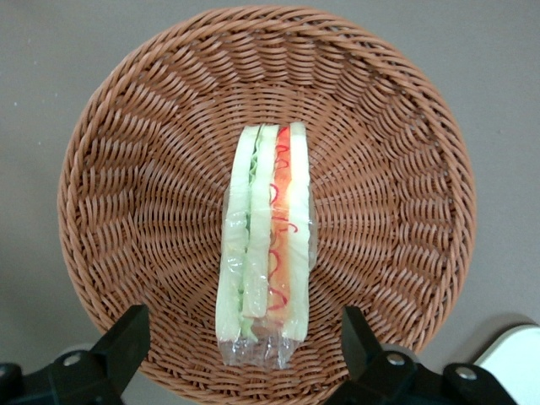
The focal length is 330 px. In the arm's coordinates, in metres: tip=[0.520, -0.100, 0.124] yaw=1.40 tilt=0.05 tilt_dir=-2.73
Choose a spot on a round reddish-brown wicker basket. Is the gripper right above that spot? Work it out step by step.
Round reddish-brown wicker basket: pixel (396, 178)
Where the gripper would land: (248, 311)
Gap right in the picture ≈ 0.109 m
Gap up in the picture ≈ 0.061 m
Picture right, in the arm's axes = (cos(yaw), sin(yaw)) = (cos(1.40), sin(1.40)) = (0.170, 0.985)
Picture up, in the arm's axes = (-sin(yaw), cos(yaw)) = (-0.985, 0.170)
Move = gap right × picture right + gap up × picture up = 0.109 × (0.170, 0.985) + 0.061 × (-0.985, 0.170) = (-0.042, 0.118) m
Goal = tip + move = (0.520, -0.100) + (-0.042, 0.118) = (0.478, 0.018) m
Distance to move = √((-0.042)² + 0.118²) = 0.125 m
Lined up (within 0.02 m)? 0.125 ≥ 0.02, so no
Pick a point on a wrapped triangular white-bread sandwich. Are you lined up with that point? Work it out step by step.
Wrapped triangular white-bread sandwich: pixel (266, 244)
Where the gripper would land: (248, 311)
Gap right in the picture ≈ 0.009 m
Gap up in the picture ≈ 0.030 m
Picture right, in the arm's axes = (cos(yaw), sin(yaw)) = (cos(1.40), sin(1.40)) = (0.170, 0.985)
Picture up, in the arm's axes = (-sin(yaw), cos(yaw)) = (-0.985, 0.170)
Move = gap right × picture right + gap up × picture up = 0.009 × (0.170, 0.985) + 0.030 × (-0.985, 0.170) = (-0.028, 0.014) m
Goal = tip + move = (0.520, -0.100) + (-0.028, 0.014) = (0.492, -0.086) m
Distance to move = √((-0.028)² + 0.014²) = 0.031 m
Lined up (within 0.02 m)? 0.031 ≥ 0.02, so no
